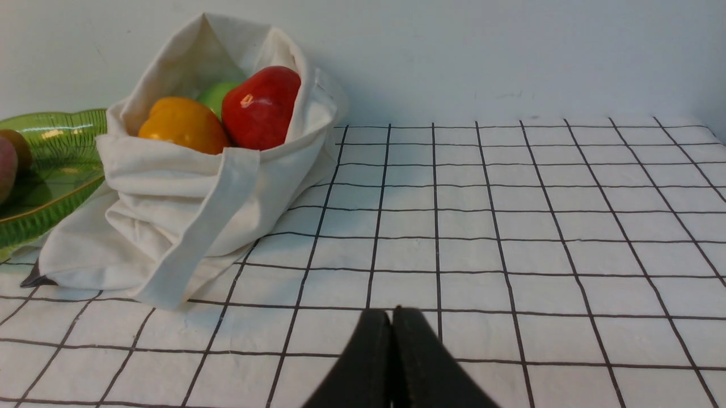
the bag depth from viewpoint ... 37.5 cm
the bag breadth ... 16.5 cm
the flat cloth strap depth estimate ... 31.8 cm
real length of the bag ... 25.4 cm
